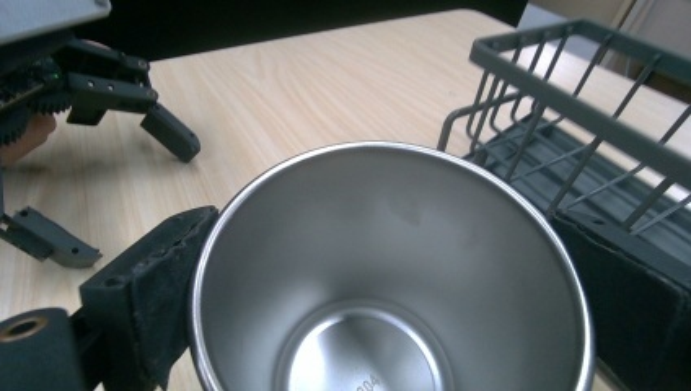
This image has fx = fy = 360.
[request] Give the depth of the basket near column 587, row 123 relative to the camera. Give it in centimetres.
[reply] 13.6 cm
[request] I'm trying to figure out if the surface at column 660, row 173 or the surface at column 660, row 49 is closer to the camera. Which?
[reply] The surface at column 660, row 173
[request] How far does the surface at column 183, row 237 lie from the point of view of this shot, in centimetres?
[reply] 7.1 cm
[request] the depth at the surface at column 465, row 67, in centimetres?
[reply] 38.6 cm
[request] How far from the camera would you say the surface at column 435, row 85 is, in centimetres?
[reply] 35.3 cm
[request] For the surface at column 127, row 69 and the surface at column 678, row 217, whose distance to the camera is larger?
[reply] The surface at column 127, row 69
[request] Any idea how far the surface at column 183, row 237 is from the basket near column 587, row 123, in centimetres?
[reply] 14.6 cm
